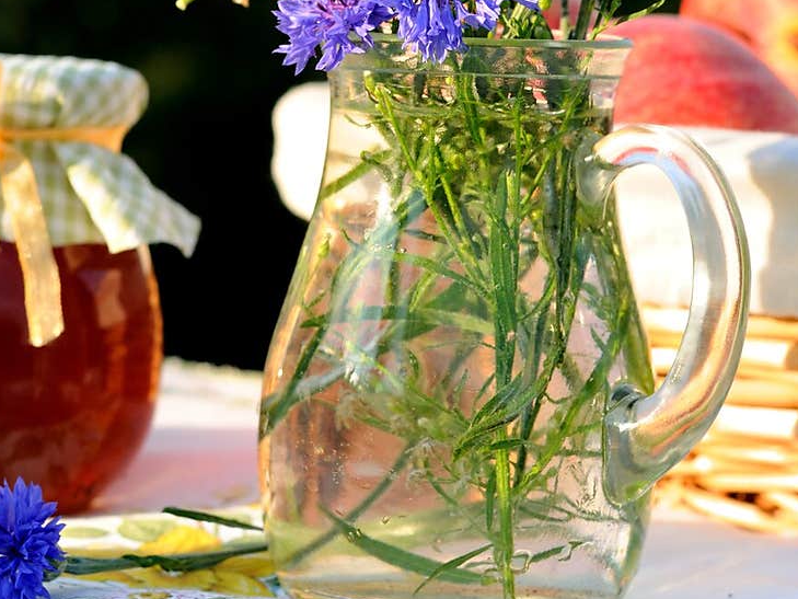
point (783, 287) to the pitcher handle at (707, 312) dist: 5.2 inches.
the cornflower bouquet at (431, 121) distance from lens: 28.5 inches.
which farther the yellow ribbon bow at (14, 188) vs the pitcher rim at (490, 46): The yellow ribbon bow.
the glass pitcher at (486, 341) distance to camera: 28.1 inches.
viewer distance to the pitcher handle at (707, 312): 28.6 inches.
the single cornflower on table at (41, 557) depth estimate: 29.1 inches.
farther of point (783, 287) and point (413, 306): Point (783, 287).
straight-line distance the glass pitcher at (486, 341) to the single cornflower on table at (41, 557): 5.7 inches.
